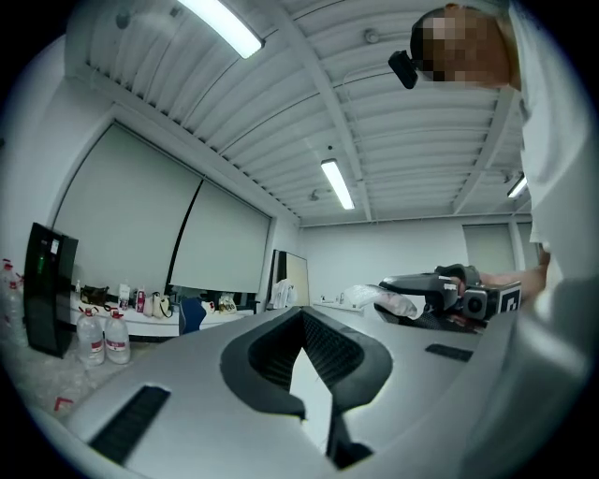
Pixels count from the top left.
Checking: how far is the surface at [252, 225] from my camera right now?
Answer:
311.7 centimeters.
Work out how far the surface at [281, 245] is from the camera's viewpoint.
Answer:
359.1 centimeters.
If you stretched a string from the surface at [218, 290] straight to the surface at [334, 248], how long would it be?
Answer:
286.1 centimeters.
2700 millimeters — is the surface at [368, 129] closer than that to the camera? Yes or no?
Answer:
Yes.
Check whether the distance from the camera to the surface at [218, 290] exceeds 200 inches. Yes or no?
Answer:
No.
